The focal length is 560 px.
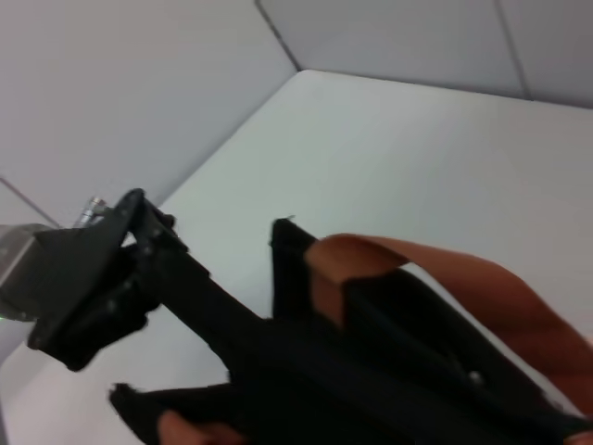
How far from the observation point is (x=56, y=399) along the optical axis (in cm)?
62.7

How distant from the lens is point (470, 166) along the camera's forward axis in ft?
1.692

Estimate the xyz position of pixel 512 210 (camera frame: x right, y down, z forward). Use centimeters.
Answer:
(16.9, -1.0, 45.5)

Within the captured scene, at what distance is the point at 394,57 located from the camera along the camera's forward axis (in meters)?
0.660

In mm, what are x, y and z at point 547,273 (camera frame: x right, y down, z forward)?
(174, 35, 402)

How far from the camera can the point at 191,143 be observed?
2.755 ft

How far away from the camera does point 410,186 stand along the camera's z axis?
1.774 feet

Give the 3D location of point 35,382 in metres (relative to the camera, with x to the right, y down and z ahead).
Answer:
(-0.317, 0.188, 0.673)

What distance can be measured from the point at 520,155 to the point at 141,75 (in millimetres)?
517

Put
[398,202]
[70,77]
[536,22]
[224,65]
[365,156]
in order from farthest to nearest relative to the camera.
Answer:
1. [224,65]
2. [70,77]
3. [365,156]
4. [398,202]
5. [536,22]

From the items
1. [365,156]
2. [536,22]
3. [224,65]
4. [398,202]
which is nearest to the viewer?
[536,22]

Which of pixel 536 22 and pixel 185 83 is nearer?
pixel 536 22

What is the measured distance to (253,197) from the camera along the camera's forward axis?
684 millimetres

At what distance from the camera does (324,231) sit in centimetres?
56.7

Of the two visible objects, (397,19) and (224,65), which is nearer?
(397,19)

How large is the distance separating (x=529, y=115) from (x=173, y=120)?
1.630 feet

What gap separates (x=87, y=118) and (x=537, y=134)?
0.559 metres

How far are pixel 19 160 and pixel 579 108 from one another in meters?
0.646

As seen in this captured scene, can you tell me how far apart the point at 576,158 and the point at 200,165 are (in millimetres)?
550

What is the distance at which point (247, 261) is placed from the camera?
1.974ft

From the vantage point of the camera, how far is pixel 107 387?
23.33 inches

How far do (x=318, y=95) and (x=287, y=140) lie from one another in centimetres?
8.5
